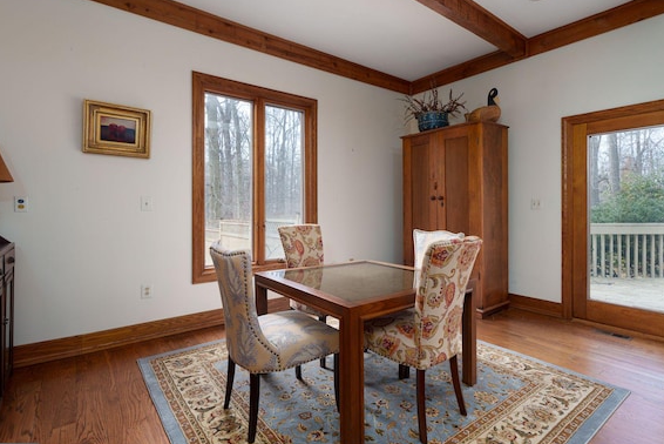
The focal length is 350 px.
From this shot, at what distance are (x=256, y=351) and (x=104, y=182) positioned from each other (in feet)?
6.59

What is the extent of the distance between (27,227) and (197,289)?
131 centimetres

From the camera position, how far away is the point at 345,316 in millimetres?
1584

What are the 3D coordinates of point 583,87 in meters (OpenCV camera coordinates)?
(2.36, -1.26, 3.27)

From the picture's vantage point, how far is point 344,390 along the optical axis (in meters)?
1.60

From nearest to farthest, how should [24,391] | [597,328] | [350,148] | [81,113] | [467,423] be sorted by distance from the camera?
1. [467,423]
2. [24,391]
3. [81,113]
4. [597,328]
5. [350,148]

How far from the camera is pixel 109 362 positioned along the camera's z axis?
8.32 ft

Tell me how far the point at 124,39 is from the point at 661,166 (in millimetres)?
4481

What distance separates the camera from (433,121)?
13.0 feet

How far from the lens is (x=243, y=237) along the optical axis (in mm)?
3565

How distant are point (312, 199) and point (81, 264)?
85.8 inches

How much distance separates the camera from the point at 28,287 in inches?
97.4

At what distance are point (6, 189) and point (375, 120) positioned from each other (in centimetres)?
365

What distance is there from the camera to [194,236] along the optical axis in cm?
315

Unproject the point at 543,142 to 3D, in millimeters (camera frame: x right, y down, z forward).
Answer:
(2164, -810, 3568)

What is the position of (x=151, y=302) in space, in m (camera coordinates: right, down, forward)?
(-1.52, 0.68, 2.97)

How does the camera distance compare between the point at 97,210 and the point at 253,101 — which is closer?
the point at 97,210

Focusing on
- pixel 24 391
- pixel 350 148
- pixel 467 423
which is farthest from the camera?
pixel 350 148

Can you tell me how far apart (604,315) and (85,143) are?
181 inches

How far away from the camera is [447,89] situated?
440 cm

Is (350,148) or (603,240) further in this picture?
(350,148)

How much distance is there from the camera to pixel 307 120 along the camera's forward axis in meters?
3.93

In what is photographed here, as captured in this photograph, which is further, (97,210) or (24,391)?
(97,210)
